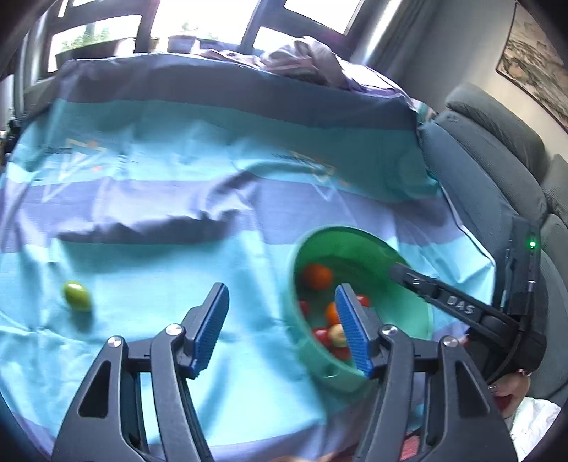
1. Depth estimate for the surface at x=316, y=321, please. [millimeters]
258
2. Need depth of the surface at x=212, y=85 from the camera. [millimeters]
444
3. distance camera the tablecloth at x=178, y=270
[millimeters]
248
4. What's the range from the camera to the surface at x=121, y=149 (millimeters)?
347
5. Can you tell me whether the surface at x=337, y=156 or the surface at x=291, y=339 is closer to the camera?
surface at x=291, y=339
